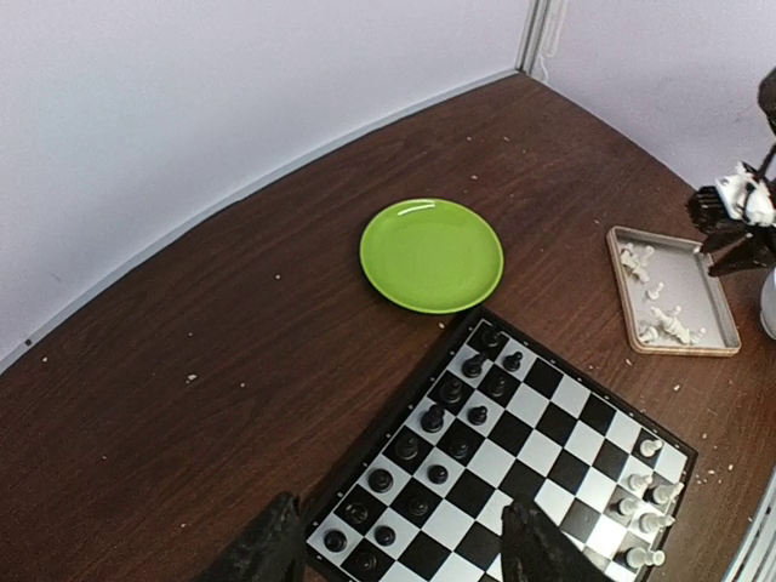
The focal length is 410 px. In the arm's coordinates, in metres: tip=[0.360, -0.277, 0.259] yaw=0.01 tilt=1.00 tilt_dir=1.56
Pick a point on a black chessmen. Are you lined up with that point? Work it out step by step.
Black chessmen: at (381, 479)
Spot straight below the gripper: (394, 530)
Error right in the picture ≈ -0.011 m
Error up in the picture ≈ 0.041 m
Picture right, in the arm's axes = (cos(yaw), sin(yaw)) = (cos(0.01), sin(0.01)) = (1.000, 0.010)
Picture up, in the arm's axes = (-sin(yaw), cos(yaw)) = (-0.010, 1.000)
Move = error right · picture right + error up · picture up = -0.011 · (1.000, 0.010) + 0.041 · (-0.010, 1.000) = (-0.011, 0.041) m
New position = tip + move = (0.360, -0.277) + (-0.011, 0.041) = (0.349, -0.236) m
Length of the move = √((-0.011)² + 0.041²) = 0.042 m
Lined up (within 0.02 m)? 0.042 ≥ 0.02, so no
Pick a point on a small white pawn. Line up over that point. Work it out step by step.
Small white pawn: at (650, 521)
Spot straight below the gripper: (394, 530)
Error right in the picture ≈ 0.226 m
Error up in the picture ≈ -0.016 m (measured parallel to the ground, though from here the point appears above the landing spot)
Picture right, in the arm's axes = (cos(yaw), sin(yaw)) = (cos(0.01), sin(0.01)) = (1.000, 0.010)
Picture up, in the arm's axes = (-sin(yaw), cos(yaw)) = (-0.010, 1.000)
Move = error right · picture right + error up · picture up = 0.226 · (1.000, 0.010) + (-0.016) · (-0.010, 1.000) = (0.226, -0.014) m
New position = tip + move = (0.360, -0.277) + (0.226, -0.014) = (0.586, -0.291) m
Length of the move = √(0.226² + (-0.014)²) = 0.226 m
Already lined up (within 0.02 m)? 0.226 ≥ 0.02, so no
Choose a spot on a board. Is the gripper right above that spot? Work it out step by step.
Board: at (555, 441)
Spot straight below the gripper: (394, 530)
Error right in the picture ≈ 0.141 m
Error up in the picture ≈ 0.070 m
Picture right, in the arm's axes = (cos(yaw), sin(yaw)) = (cos(0.01), sin(0.01)) = (1.000, 0.010)
Picture up, in the arm's axes = (-sin(yaw), cos(yaw)) = (-0.010, 1.000)
Move = error right · picture right + error up · picture up = 0.141 · (1.000, 0.010) + 0.070 · (-0.010, 1.000) = (0.140, 0.071) m
New position = tip + move = (0.360, -0.277) + (0.140, 0.071) = (0.500, -0.206) m
Length of the move = √(0.140² + 0.071²) = 0.157 m
Lined up (within 0.02 m)? 0.157 ≥ 0.02, so no
